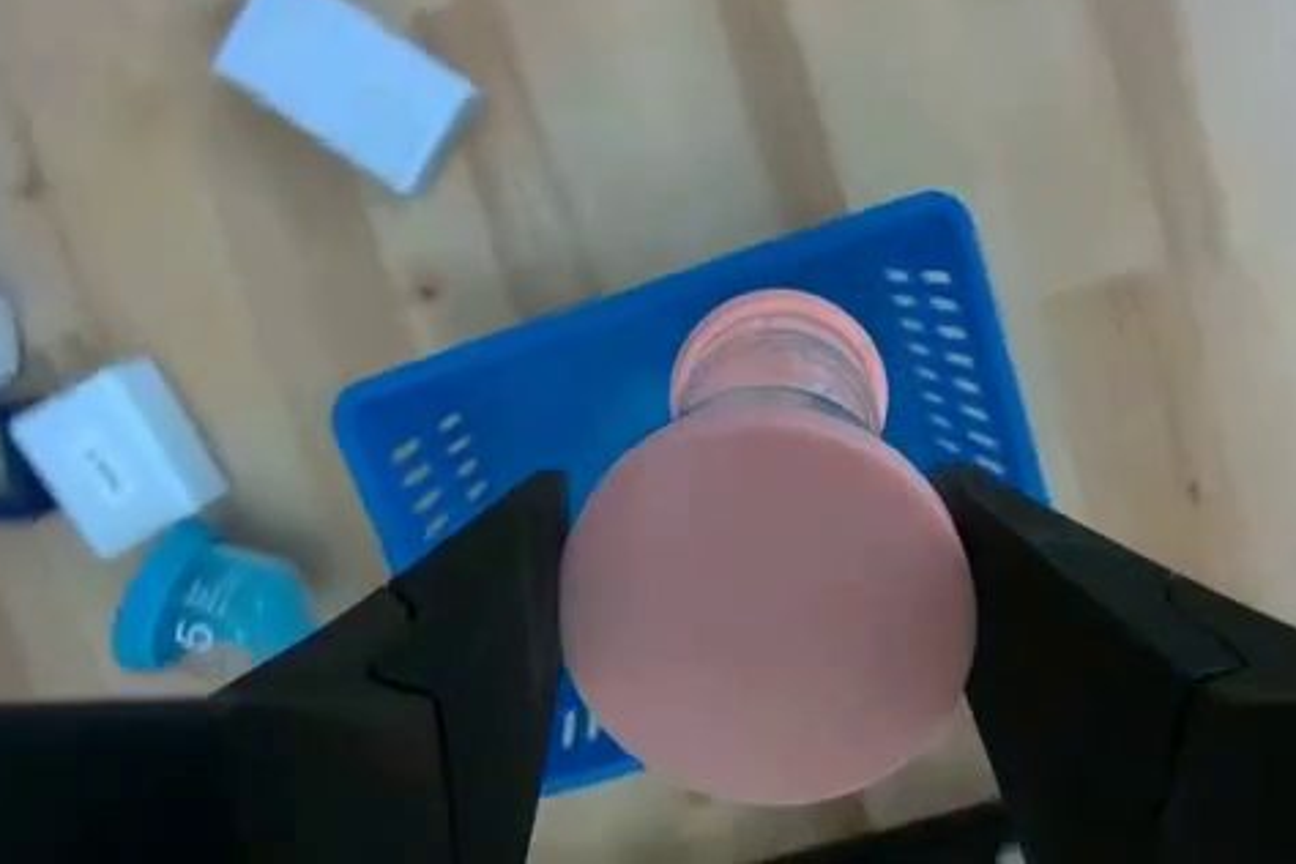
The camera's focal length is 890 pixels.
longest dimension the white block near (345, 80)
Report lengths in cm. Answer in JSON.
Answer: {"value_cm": 6.3}
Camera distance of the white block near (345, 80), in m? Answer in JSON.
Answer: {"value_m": 0.235}
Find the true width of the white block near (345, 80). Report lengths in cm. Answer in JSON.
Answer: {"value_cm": 3.4}
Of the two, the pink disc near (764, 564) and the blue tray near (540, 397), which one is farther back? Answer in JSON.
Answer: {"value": "blue tray"}
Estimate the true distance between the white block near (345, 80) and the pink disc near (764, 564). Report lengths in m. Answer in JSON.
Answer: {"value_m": 0.200}
